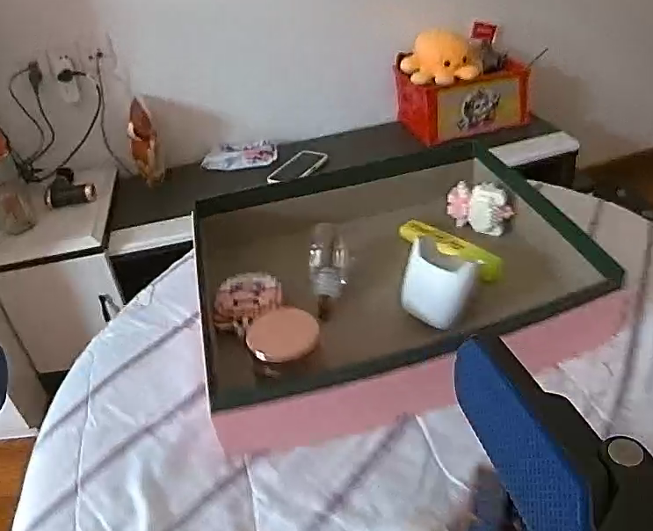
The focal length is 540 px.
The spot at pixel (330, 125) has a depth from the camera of 146 centimeters.
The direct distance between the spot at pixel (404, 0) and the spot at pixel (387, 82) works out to 23 centimeters.
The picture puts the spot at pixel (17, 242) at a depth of 108 centimeters.
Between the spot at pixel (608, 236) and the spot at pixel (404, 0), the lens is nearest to the spot at pixel (608, 236).
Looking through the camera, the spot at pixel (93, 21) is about 113 centimeters away.
